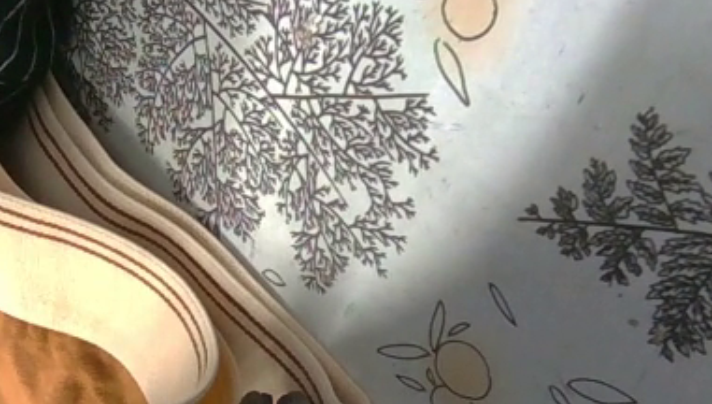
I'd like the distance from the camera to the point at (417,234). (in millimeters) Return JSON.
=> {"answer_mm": 125}
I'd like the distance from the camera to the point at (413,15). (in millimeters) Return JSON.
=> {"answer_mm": 117}
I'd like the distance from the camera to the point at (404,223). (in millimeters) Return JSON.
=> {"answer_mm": 126}
